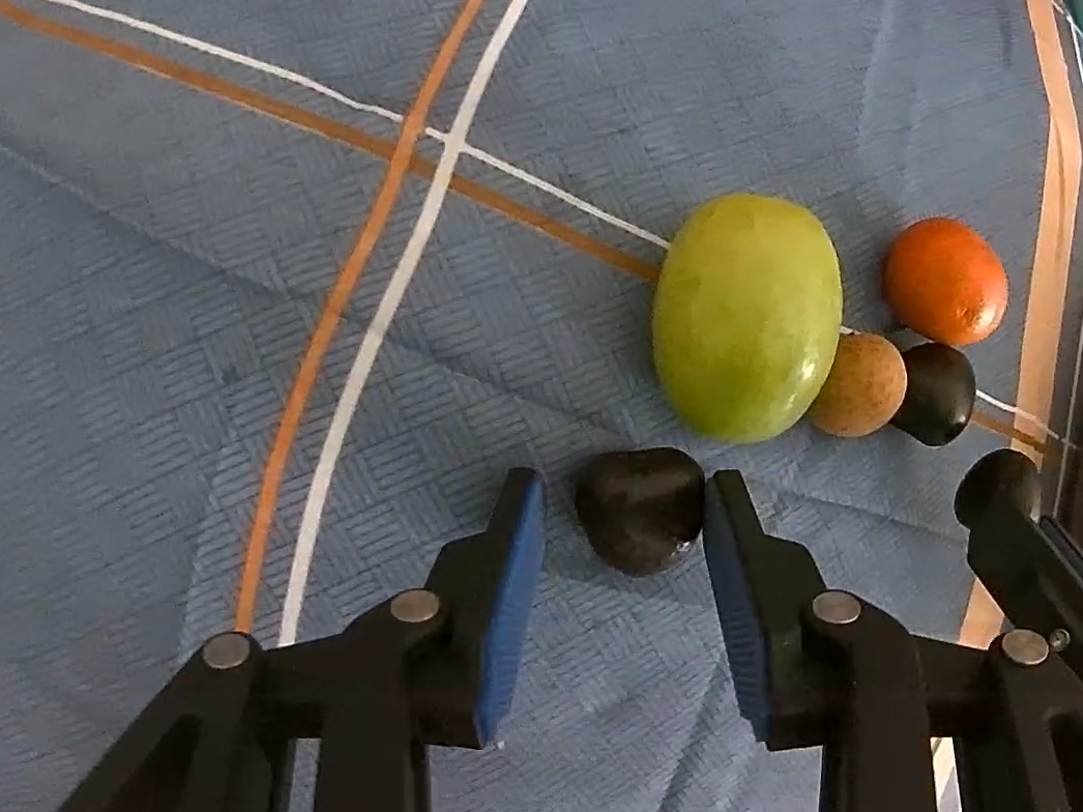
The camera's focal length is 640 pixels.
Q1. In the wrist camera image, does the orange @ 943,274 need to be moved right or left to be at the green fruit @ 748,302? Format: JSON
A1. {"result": "left"}

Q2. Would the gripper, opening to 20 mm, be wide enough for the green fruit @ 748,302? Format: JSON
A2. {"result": false}

